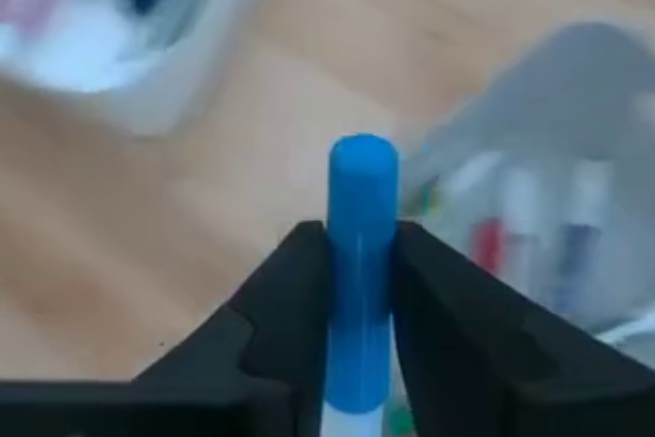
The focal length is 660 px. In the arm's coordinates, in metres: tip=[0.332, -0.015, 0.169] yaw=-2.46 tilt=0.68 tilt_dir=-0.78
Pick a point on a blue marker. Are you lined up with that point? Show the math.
Blue marker: pixel (358, 219)
Spot straight below the gripper: (360, 241)
Offset right in the image ≈ 0.000 m
Offset up in the image ≈ 0.001 m
Image right, in the arm's axes = (cos(yaw), sin(yaw)) = (cos(-2.46), sin(-2.46)) = (-0.777, -0.630)
Image up, in the arm's axes = (-sin(yaw), cos(yaw)) = (0.630, -0.777)
Move = offset right × image right + offset up × image up = 0.000 × (-0.777, -0.630) + 0.001 × (0.630, -0.777) = (0.001, -0.001) m
Goal = tip + move = (0.332, -0.015) + (0.001, -0.001) = (0.333, -0.016) m
Length of the move = √(0.001² + (-0.001)²) = 0.001 m
Lined up (within 0.02 m)? 0.001 < 0.02, so yes
